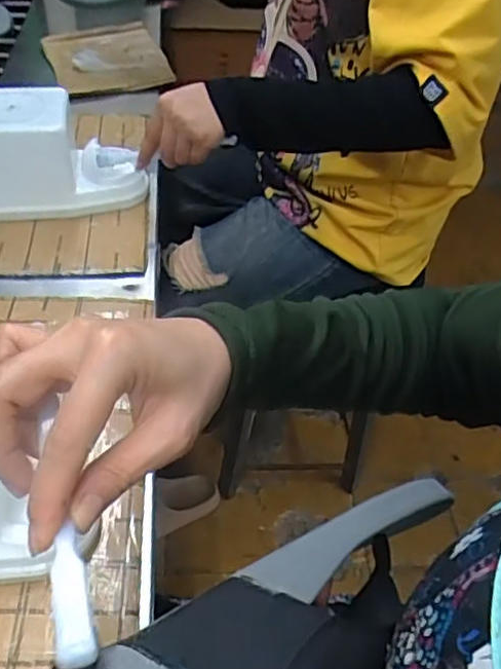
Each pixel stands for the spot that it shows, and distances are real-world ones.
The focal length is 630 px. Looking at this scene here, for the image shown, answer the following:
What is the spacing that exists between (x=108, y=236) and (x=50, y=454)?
490 mm

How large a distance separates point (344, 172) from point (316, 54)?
13.9 cm

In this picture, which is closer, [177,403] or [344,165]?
[177,403]

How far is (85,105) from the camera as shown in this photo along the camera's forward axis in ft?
2.958

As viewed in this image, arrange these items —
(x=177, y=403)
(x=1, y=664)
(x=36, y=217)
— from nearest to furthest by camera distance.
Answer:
(x=177, y=403) → (x=1, y=664) → (x=36, y=217)

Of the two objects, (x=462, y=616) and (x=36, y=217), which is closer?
(x=462, y=616)

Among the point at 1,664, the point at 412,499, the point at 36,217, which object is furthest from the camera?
the point at 36,217

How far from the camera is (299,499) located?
141.1 centimetres

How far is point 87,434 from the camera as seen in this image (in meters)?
0.233

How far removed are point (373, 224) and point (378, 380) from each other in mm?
492

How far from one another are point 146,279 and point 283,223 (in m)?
0.293

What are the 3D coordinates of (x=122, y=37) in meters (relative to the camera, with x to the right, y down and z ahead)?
(-0.215, -0.496, 1.071)

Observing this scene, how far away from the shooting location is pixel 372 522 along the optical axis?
0.296 metres

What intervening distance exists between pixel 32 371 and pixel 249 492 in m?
1.158

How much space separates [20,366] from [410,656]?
0.613 feet

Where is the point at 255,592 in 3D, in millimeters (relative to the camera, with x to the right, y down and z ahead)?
(2, 108, 260)

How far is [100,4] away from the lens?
0.881m

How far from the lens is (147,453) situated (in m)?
0.254

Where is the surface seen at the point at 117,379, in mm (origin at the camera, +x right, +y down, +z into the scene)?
(-52, 18, 242)

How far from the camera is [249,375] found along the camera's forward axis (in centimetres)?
29.8

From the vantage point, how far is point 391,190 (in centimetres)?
82.0

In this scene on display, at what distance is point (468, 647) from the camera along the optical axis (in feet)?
0.699

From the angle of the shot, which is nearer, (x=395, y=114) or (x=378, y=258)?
(x=395, y=114)
